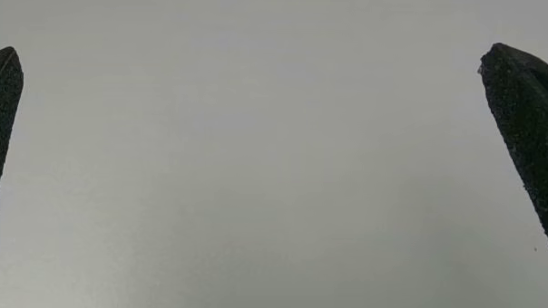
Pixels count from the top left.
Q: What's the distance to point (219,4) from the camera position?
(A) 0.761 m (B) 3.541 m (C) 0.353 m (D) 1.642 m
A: C
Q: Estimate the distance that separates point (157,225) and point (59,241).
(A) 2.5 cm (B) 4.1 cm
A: B
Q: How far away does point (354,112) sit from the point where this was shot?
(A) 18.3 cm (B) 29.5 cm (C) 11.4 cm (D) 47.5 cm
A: B
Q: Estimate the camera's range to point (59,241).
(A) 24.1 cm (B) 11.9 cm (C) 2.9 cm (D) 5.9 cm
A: A
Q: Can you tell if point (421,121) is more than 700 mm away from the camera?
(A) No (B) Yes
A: A
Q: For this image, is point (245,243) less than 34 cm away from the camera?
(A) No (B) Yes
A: B
